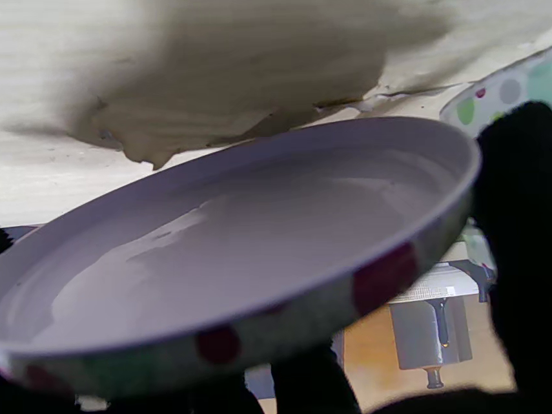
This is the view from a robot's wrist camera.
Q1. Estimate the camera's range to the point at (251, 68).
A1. Depth: 0.10 metres.

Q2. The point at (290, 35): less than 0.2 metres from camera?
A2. yes

